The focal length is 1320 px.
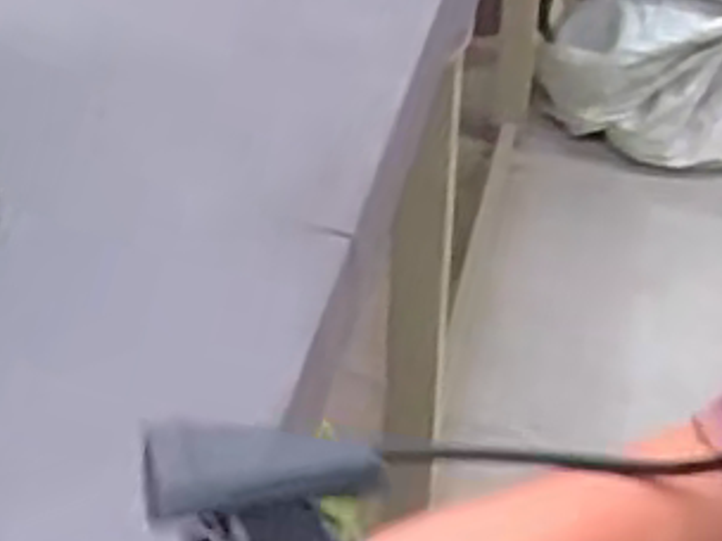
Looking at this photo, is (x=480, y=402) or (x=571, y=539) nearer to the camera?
(x=571, y=539)

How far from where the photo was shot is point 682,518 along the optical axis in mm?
404

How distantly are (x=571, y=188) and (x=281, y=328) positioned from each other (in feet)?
4.45

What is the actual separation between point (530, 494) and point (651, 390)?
1304 millimetres

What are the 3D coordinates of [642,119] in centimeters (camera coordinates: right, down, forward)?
(42.8, -23.0, 201.7)

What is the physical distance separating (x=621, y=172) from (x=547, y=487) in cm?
166.1

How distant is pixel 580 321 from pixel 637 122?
1.400 ft

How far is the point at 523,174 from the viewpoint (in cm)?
198.7

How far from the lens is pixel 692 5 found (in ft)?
6.46

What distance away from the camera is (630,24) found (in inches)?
79.77

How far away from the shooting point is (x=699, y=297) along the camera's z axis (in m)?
1.80

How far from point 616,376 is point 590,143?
0.51 m

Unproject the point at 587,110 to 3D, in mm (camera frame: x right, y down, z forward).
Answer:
(350, -248, 2042)

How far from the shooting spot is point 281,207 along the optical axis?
706 millimetres

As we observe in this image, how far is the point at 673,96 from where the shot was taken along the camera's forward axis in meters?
2.00

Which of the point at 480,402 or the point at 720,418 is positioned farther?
the point at 480,402

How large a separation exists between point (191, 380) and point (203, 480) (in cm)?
27.7

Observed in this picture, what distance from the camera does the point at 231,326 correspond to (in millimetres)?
672

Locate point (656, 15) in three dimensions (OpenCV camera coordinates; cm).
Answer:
(44.5, -38.5, 199.0)

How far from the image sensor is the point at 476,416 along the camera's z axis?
1.58 metres
